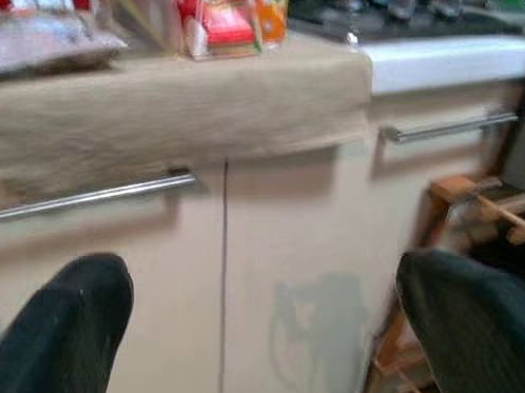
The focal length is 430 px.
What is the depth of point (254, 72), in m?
0.317
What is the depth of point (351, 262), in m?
0.558
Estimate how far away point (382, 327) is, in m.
0.705
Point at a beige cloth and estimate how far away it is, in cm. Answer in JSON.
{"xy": [166, 101], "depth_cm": 30.0}
